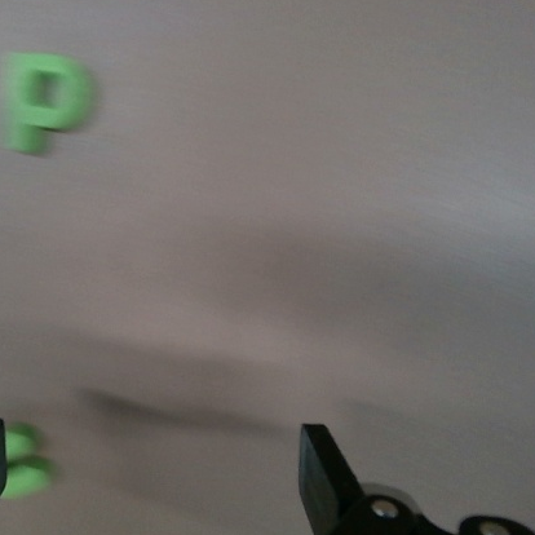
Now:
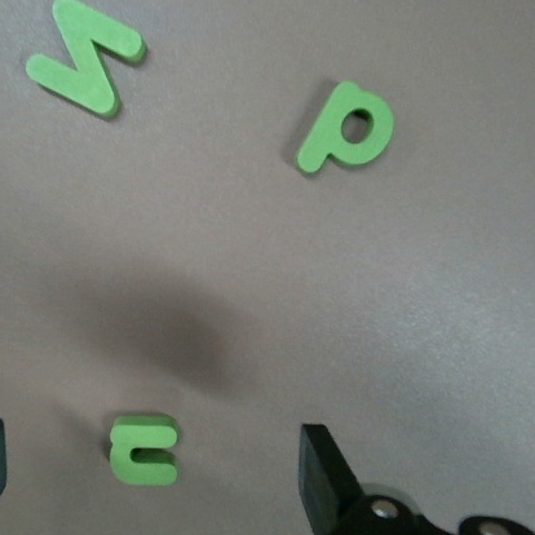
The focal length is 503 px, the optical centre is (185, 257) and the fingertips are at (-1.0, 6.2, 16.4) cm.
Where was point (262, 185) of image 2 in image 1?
[5, 180]
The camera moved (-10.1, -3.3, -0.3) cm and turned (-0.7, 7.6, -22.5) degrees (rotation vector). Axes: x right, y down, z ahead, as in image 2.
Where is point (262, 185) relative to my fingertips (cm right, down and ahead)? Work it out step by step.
Match in image 1: (5, 180)
Lens distortion: small
Without the rotation = (5, 180) rotated by (0.7, -7.6, 22.5) degrees = (-25, 89)
Disparity in x = -25 - 262 = -287 px
Pixels from centre = -25 - 185 = -210 px
Depth = (focal length * move right - pixels from centre * move ahead) / disparity = (503 * (-10.1) - (-210) * (-0.3)) / (-287) = (-5080.3 - 63) / (-287) = -5143.3 / (-287) = 17.9 cm
Right of the camera = (x - centre x) * depth / focal length = (262 - 185) * 17.9 / 503 = 2.7 cm
Down from the camera = (y - centre y) * depth / focal length = (185 - 257) * 17.9 / 503 = -2.6 cm
Offset = (right, down, depth) - fingertips = (2.7, -2.6, 17.9) - (-1.0, 6.2, 16.4) = (3.7, -8.8, 1.5) cm
Between the fingers? no
